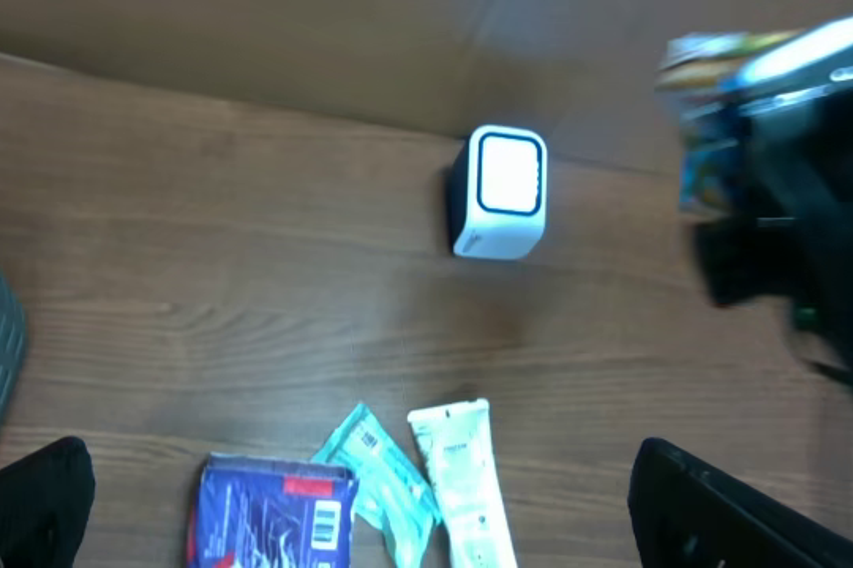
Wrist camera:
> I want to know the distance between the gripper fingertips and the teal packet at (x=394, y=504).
Around 37.2cm
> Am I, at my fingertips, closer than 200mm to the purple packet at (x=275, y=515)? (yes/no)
No
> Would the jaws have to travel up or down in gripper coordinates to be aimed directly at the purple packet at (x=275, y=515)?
Down
